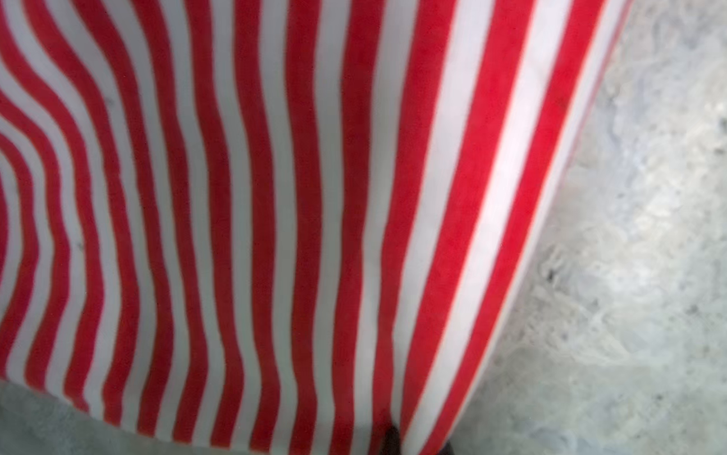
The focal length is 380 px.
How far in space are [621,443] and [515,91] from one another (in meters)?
0.077

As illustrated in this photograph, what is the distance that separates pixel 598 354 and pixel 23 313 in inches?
5.87

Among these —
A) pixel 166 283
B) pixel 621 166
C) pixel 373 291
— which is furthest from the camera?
pixel 166 283

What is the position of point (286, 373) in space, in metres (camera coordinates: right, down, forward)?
(-0.019, 0.034, 0.099)

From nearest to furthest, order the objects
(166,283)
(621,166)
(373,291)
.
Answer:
1. (621,166)
2. (373,291)
3. (166,283)

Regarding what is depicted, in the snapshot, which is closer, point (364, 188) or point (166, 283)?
point (364, 188)

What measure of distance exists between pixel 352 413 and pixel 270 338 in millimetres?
27

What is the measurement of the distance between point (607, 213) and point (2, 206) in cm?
14.3

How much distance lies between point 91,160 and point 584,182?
0.352 ft

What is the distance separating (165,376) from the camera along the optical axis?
113 mm

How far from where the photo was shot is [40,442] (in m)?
0.149

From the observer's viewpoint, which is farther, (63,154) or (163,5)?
(63,154)

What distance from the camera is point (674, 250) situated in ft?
0.209

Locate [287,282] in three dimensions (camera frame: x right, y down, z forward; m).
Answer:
(-0.017, 0.012, 0.090)

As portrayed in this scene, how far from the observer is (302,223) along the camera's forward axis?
0.084 metres

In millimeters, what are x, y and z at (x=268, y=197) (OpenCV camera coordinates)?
(-20, -6, 84)

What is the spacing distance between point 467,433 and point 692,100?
8.2cm

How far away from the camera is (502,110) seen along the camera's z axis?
2.47 inches

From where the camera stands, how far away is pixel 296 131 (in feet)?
0.252

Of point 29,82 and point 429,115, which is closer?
point 429,115

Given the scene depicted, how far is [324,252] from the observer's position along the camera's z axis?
8.5cm

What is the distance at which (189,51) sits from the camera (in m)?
0.078

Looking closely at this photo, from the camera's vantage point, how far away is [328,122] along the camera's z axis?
74 mm
